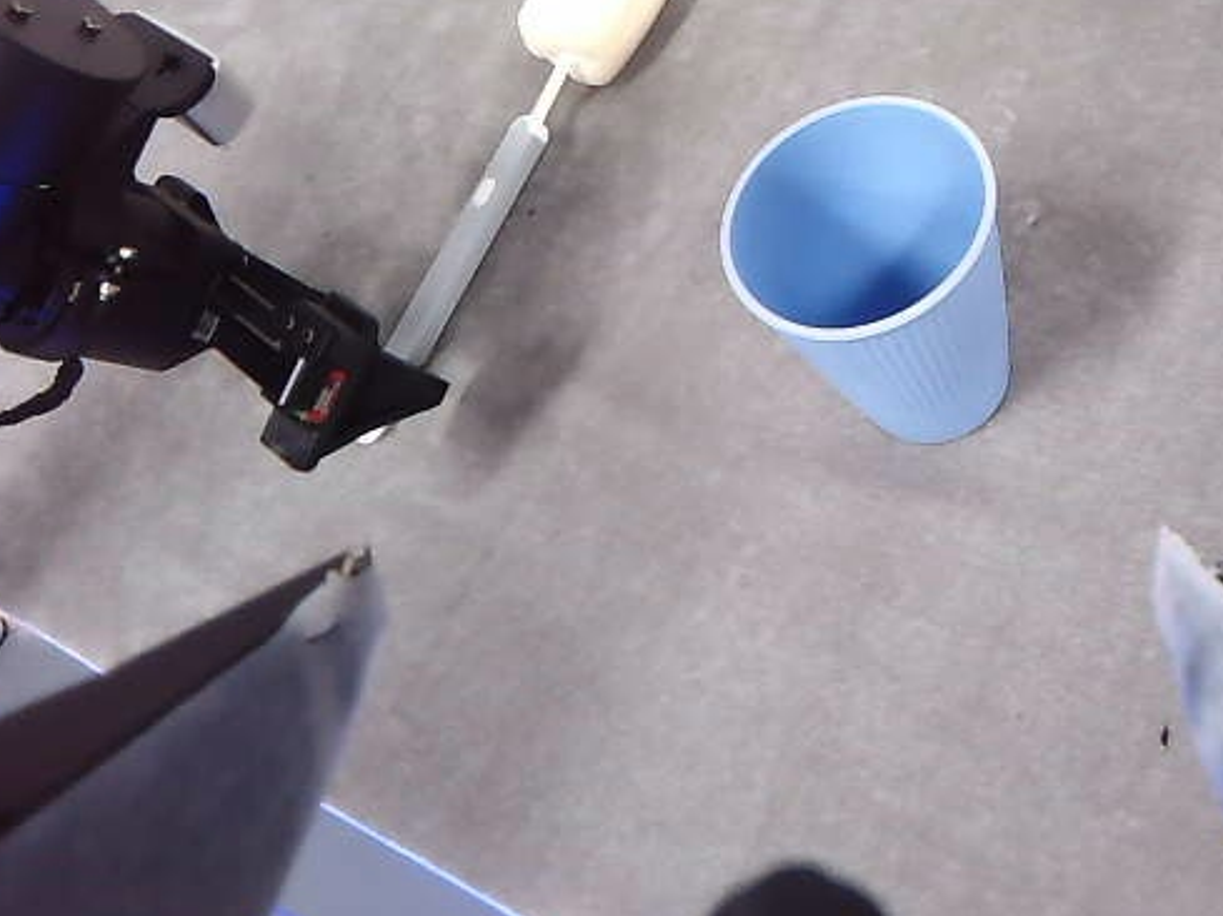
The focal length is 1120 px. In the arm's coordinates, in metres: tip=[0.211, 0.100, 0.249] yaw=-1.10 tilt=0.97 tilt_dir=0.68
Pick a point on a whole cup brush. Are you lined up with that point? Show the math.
Whole cup brush: pixel (526, 141)
Going straight down, the gripper lands at: (1011, 886)
Error right in the image ≈ -0.190 m
Error up in the image ≈ 0.318 m
Image right, in the arm's axes = (cos(yaw), sin(yaw)) = (cos(-1.10), sin(-1.10)) = (0.454, -0.891)
Image up, in the arm's axes = (-sin(yaw), cos(yaw)) = (0.891, 0.454)
Move = error right × image right + error up × image up = -0.190 × (0.454, -0.891) + 0.318 × (0.891, 0.454) = (0.197, 0.314) m
Goal = tip + move = (0.211, 0.100) + (0.197, 0.314) = (0.408, 0.414) m
Length of the move = √(0.197² + 0.314²) = 0.371 m
Lined up (within 0.02 m)? 0.371 ≥ 0.02, so no
